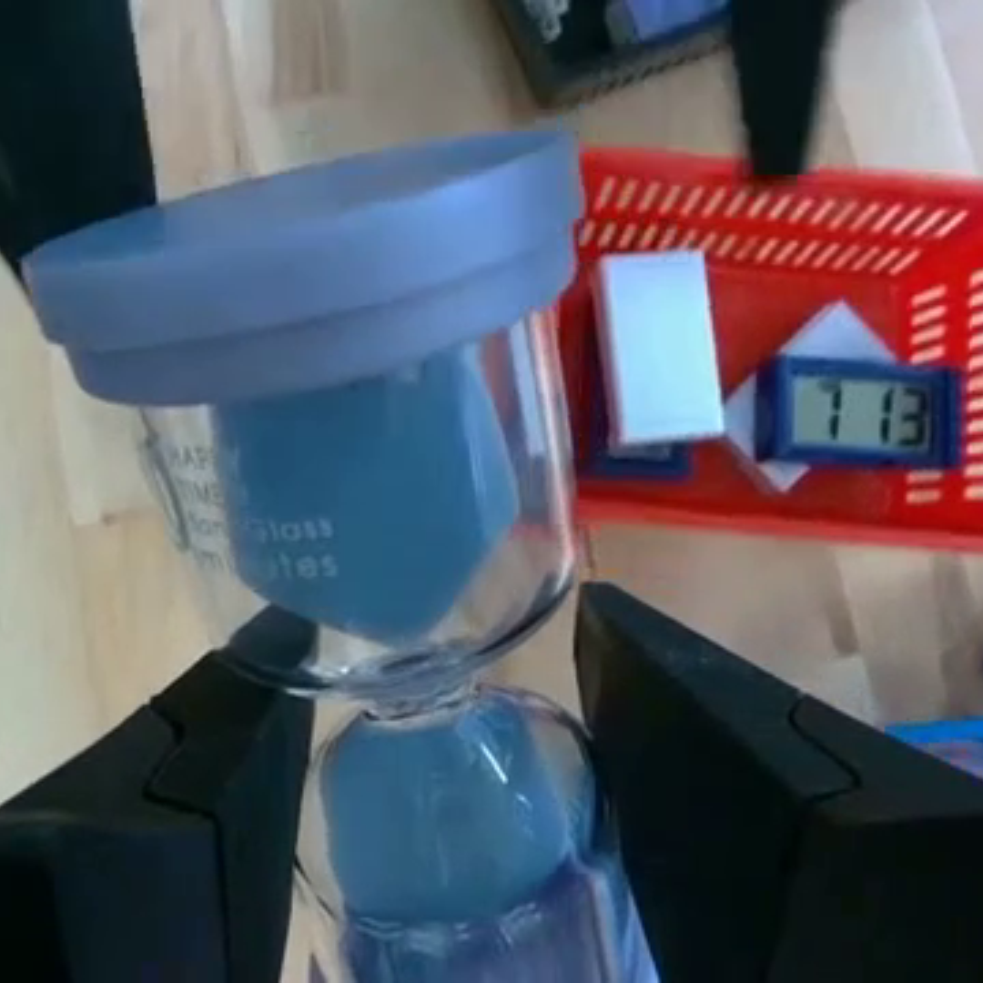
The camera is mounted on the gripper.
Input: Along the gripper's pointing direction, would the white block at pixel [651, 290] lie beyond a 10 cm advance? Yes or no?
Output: Yes.
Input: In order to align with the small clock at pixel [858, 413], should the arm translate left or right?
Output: Right.
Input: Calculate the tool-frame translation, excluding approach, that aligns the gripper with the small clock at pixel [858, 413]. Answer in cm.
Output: Right by 14.6 cm, then down by 2.4 cm.
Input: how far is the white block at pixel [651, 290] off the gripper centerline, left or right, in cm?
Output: Right by 7.8 cm.
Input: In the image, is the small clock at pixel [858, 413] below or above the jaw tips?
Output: Above.
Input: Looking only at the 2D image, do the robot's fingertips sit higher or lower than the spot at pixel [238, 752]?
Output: Higher.
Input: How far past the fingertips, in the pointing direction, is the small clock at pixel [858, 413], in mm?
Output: 182 mm.
